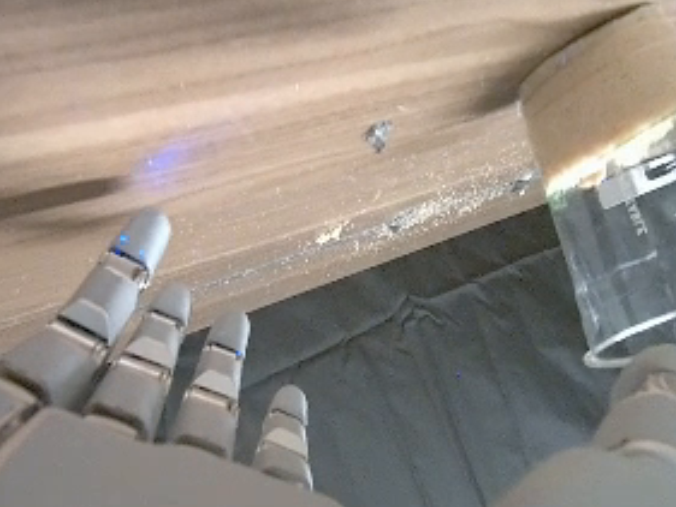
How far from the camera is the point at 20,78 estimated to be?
0.109 metres

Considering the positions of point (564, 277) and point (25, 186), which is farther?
point (564, 277)

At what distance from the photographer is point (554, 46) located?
0.246 m

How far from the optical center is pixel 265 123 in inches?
7.29

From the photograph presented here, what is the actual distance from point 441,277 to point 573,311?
26.0 centimetres

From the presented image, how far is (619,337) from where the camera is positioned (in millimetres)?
239

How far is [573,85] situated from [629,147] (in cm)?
3.3

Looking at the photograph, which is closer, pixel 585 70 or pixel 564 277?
pixel 585 70

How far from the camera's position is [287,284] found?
0.587 m

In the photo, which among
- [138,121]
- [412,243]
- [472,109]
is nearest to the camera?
[138,121]

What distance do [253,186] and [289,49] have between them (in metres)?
0.093

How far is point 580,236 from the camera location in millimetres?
252

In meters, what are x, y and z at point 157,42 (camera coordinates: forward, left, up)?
(0.121, 0.041, 0.043)

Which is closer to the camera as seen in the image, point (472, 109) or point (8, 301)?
point (8, 301)

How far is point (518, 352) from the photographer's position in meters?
0.880

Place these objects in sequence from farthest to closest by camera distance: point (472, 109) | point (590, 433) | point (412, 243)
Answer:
point (590, 433) → point (412, 243) → point (472, 109)

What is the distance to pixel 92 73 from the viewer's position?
0.391 feet

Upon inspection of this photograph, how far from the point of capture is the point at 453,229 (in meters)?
0.770

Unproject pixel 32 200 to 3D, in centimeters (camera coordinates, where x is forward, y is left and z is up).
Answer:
(15.9, 9.6, 1.5)

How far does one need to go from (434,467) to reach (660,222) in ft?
1.985

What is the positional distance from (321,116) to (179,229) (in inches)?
3.51

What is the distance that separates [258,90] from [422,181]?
0.761 ft

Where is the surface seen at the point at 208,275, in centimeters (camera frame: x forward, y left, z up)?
(37.2, 9.4, -1.5)
